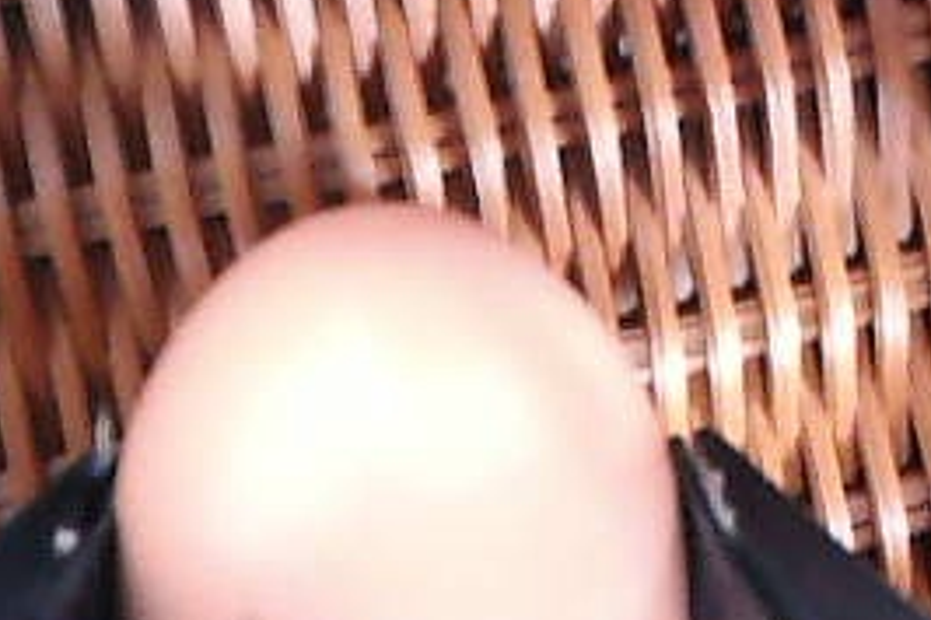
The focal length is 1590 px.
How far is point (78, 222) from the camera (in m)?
0.139
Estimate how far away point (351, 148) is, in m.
0.138
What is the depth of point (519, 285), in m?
0.113
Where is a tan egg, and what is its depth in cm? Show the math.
Location: (407, 618)
Edge pixels: (124, 579), (684, 579)
Size in pixels = 684 - 124 = 560 px
Actual size ~ 3.8 cm
Distance from the camera = focal length * actual size / size in pixels = 1590 * 3.8 / 560 = 10.8 cm
